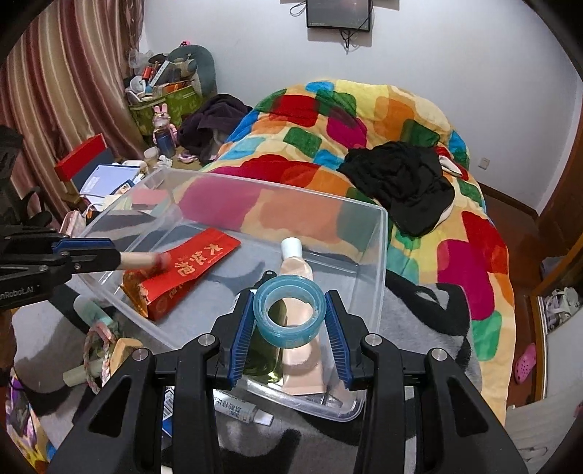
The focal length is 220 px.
Looking at this photo, what's the depth of the white cap located at 291,248? A rough figure will do. Say it as you would aloud. eight inches
By what amount is the red envelope pack located at 197,263 deeper than the blue tape roll located at 290,310? A rough figure will do. Say it as you would aloud. two inches
Identify the one closer to the camera: the spot at pixel 457,375 or the white tube located at 244,410. the spot at pixel 457,375
What is the Euclidean distance between the pale pink stick located at 142,261 and the blue tape roll located at 290,310? A rough figure will do. Say it as you would aloud. five inches
closest to cam between the pale pink stick located at 142,261 and the spot at pixel 461,258? the pale pink stick located at 142,261
Checking: how far is the spot at pixel 289,415 from my camera right now? A rough figure will do. Say it as you would aloud. five inches
